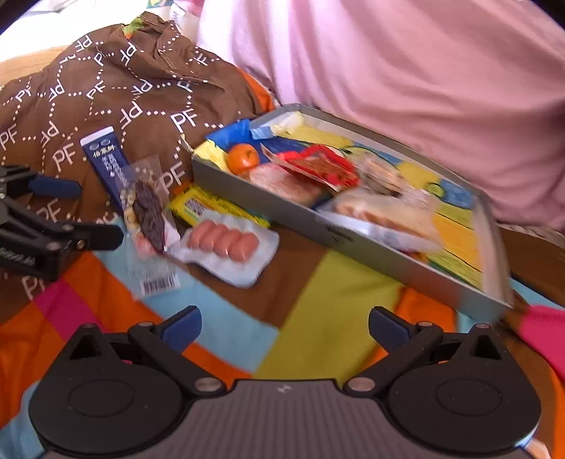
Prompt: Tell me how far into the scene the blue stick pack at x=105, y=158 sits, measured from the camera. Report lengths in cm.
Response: It's about 22.5 cm away.

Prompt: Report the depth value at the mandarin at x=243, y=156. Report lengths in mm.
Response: 271 mm from the camera.

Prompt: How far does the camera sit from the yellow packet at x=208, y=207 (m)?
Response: Depth: 0.266 m.

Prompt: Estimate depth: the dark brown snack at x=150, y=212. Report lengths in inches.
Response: 8.4 in from the camera.

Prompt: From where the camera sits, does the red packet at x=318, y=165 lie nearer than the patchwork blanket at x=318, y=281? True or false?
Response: false

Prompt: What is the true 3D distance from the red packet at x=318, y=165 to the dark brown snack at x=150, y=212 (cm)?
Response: Roughly 17.8 cm.

